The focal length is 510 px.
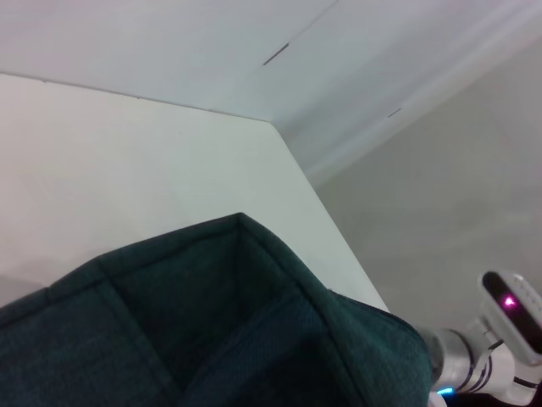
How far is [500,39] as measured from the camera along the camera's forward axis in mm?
1131

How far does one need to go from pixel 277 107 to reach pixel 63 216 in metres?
0.494

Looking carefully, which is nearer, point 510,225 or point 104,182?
point 104,182

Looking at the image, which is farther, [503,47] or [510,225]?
[510,225]

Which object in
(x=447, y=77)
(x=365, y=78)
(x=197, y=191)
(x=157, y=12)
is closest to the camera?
(x=157, y=12)

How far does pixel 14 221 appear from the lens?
37.1cm

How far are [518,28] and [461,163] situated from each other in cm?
45.0

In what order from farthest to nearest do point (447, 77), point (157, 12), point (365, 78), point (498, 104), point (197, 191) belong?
1. point (498, 104)
2. point (447, 77)
3. point (365, 78)
4. point (197, 191)
5. point (157, 12)

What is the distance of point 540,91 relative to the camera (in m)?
1.377

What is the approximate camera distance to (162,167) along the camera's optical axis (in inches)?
22.16

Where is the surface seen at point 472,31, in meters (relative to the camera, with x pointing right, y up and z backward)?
(0.386, 0.326, -0.975)

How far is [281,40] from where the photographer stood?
0.630 m

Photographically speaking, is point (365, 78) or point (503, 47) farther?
point (503, 47)

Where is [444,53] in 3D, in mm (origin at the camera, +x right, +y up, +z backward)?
(349, 297, -1018)

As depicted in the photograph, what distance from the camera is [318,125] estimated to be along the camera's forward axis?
3.433 feet

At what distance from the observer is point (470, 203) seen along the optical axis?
1.509 metres

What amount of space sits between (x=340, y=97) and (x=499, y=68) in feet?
2.226

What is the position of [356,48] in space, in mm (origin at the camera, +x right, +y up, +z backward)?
(134, 233, -770)

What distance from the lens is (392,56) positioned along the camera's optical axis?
2.891 feet

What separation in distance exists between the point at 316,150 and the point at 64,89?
0.799m

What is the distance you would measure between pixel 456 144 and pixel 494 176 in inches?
5.48

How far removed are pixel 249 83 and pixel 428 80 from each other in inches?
23.74

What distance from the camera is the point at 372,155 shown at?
5.124ft
